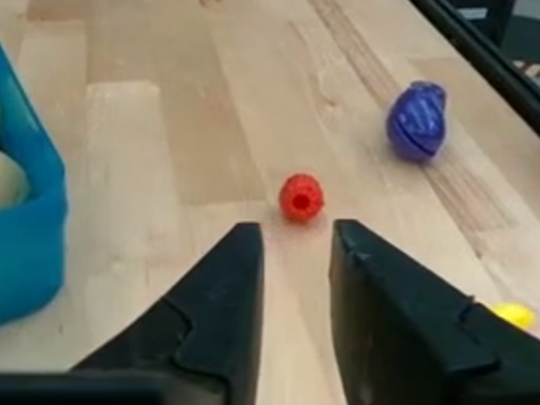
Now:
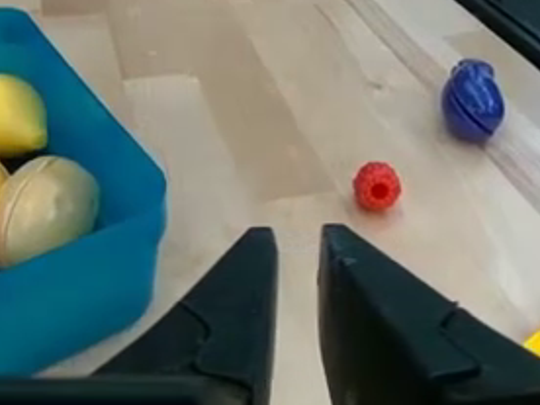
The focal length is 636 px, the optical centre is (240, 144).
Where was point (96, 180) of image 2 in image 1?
[26, 175]
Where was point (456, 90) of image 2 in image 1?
[399, 111]
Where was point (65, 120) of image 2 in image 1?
[7, 115]
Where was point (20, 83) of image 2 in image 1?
out of view
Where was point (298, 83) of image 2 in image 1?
[254, 95]
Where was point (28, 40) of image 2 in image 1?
out of view
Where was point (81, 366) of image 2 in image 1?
out of view
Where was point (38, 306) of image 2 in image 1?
out of view
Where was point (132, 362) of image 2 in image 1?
on the gripper
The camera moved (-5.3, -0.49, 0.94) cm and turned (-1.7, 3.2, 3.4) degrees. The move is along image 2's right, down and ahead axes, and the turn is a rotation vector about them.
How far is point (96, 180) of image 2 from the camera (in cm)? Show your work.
Match in image 1: (26, 175)
Lens distortion: small
With the camera's turn undone = (26, 175) rotated by (1.7, -3.2, -3.4) degrees = (-12, 171)
Shift in x = -12 - 96 = -108 px
Pixels from centre = -12 - 240 = -252 px
Depth = (focal length · move right - pixels from centre · move ahead) / shift = (636 · (-5.3) - (-252) · 0.94) / (-108) = (-3370.8 - (-236.88)) / (-108) = -3133.92 / (-108) = 29.0 cm
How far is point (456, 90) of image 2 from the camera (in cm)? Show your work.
Match in image 1: (399, 111)
Lens distortion: small
With the camera's turn undone = (399, 111) rotated by (1.7, -3.2, -3.4) degrees = (359, 84)
Shift in x = 359 - 456 = -97 px
Pixels from centre = 359 - 240 = 119 px
Depth = (focal length · move right - pixels from centre · move ahead) / shift = (636 · (-5.3) - 119 · 0.94) / (-97) = (-3370.8 - 111.86) / (-97) = -3482.66 / (-97) = 35.9 cm
